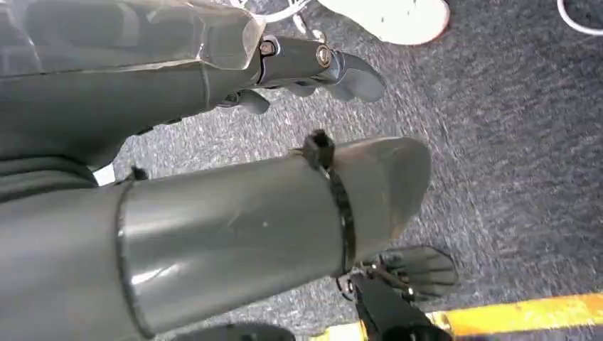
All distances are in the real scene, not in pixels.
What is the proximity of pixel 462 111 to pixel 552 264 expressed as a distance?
0.940 ft

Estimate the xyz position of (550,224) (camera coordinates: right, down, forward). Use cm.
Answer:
(38.8, 8.4, 48.0)

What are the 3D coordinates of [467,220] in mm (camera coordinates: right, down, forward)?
(285, 86, 537)

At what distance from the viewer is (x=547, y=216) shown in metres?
0.48

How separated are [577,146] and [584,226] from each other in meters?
0.12

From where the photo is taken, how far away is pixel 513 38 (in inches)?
20.09

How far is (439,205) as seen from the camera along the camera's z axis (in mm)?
561

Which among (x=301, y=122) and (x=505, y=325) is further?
(x=301, y=122)

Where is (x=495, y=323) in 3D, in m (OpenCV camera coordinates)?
(0.322, 0.259, 0.514)

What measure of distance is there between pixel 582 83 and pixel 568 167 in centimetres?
13.1

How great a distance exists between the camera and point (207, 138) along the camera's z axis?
2.866ft

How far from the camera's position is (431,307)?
562 mm

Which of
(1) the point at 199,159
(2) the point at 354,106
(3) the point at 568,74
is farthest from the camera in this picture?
(1) the point at 199,159

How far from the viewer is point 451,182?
1.810 feet

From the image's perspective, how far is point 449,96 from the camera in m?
0.56

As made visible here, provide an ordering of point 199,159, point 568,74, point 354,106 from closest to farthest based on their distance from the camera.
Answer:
point 568,74
point 354,106
point 199,159

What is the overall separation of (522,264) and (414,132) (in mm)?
287

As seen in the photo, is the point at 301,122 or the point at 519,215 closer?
the point at 519,215

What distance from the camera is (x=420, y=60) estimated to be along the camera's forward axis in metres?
0.58

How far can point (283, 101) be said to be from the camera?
74.5 cm

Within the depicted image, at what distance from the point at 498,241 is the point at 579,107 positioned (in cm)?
24.3

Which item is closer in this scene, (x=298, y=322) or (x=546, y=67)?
(x=546, y=67)

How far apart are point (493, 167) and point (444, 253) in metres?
0.17
